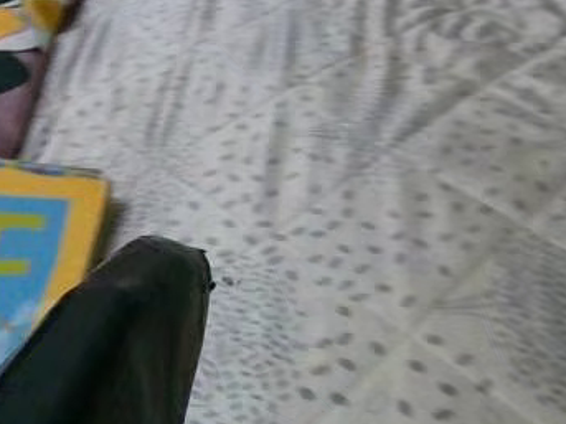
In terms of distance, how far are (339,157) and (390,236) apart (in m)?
0.073

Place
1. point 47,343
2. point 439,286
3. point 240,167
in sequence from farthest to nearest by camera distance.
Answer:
point 240,167, point 439,286, point 47,343

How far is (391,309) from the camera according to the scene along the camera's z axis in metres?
0.325

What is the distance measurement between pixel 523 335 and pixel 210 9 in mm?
375

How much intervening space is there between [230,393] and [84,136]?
8.53 inches

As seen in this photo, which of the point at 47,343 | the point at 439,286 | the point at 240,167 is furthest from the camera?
the point at 240,167

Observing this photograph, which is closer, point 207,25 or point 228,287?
point 228,287

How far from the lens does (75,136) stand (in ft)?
1.461

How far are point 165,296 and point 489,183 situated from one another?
1.086 ft

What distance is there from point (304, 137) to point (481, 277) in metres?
0.150

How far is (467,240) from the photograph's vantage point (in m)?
0.354

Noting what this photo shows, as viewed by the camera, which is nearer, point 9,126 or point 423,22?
point 9,126

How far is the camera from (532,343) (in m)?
0.303

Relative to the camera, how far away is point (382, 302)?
0.328 metres

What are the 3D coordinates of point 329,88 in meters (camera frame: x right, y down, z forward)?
(0.032, -0.085, 0.466)

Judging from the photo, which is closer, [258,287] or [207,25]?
[258,287]

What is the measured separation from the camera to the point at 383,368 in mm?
301

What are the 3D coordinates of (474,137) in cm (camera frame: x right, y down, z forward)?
(12.1, -4.7, 41.7)

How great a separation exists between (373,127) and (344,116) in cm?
2.3

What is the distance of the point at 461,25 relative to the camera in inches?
20.53

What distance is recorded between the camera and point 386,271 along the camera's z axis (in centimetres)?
34.2

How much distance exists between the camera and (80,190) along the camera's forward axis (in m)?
0.374

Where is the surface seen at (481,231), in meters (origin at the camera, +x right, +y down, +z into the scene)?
(0.108, 0.011, 0.358)
